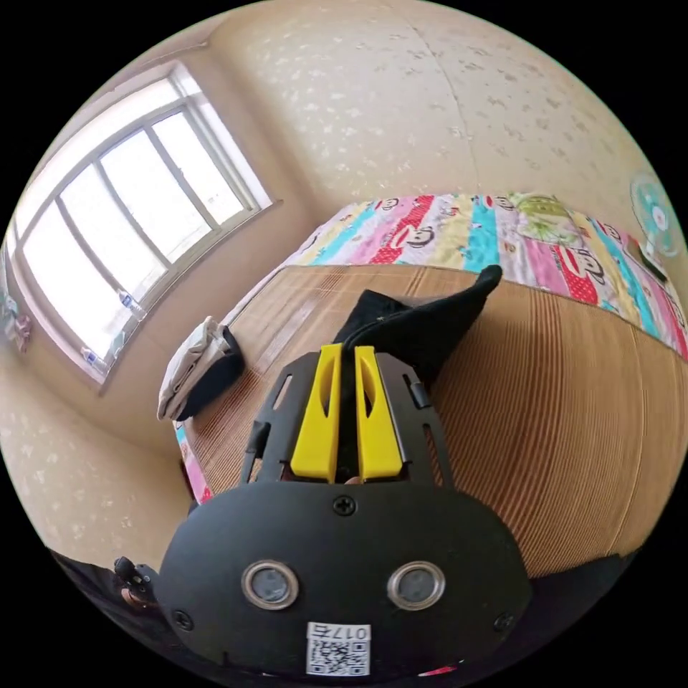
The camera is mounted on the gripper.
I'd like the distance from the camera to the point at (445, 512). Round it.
4 centimeters

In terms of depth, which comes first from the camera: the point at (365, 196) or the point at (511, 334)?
The point at (511, 334)

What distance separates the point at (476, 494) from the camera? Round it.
21 centimeters

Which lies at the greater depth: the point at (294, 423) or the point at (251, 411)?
The point at (251, 411)

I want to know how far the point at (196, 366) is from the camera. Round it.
49 centimeters

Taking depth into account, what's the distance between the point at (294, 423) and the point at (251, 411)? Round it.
48 centimeters

